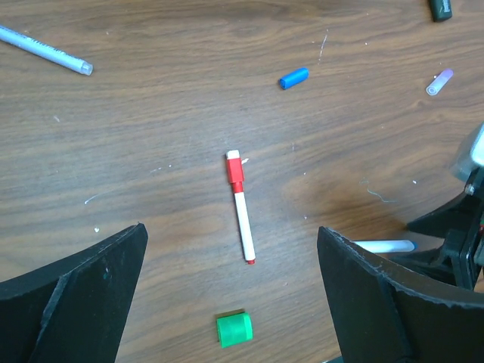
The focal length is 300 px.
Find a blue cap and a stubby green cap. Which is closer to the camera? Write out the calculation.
Blue cap: at (294, 78), depth ≈ 30.8 cm
Stubby green cap: at (234, 330), depth ≈ 27.2 cm
Comparison: 27.2 < 30.8
Closer: stubby green cap
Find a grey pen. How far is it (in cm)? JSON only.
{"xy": [45, 50], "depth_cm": 24.9}
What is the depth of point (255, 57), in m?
0.309
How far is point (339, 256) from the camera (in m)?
0.114
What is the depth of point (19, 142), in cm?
24.8
